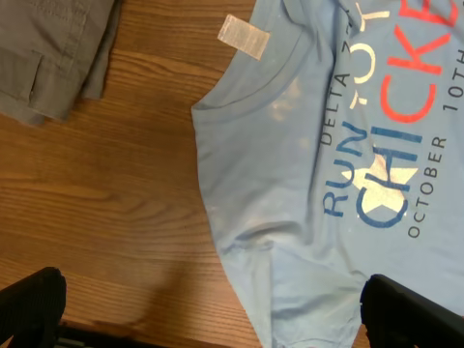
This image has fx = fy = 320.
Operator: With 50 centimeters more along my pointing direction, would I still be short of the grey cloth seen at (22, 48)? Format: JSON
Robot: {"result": false}
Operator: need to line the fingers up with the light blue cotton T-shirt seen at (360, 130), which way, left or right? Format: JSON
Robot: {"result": "right"}
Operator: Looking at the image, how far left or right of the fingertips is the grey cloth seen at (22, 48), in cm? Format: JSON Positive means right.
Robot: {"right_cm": -16.6}
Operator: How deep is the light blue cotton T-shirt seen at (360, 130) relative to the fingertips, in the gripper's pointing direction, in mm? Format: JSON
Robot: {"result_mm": 251}
